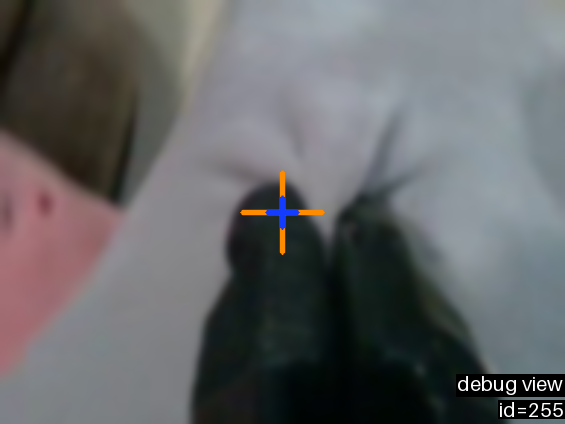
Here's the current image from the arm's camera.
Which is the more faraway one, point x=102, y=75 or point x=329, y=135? point x=102, y=75
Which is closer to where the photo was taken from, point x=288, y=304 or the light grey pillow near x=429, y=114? point x=288, y=304
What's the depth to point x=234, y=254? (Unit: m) 0.076 metres
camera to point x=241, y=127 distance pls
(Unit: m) 0.121 metres
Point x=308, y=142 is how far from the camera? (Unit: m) 0.101 metres
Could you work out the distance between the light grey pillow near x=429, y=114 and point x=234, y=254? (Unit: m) 0.061 metres
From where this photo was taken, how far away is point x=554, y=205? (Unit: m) 0.117 metres
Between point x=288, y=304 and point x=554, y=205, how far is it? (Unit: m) 0.080 metres
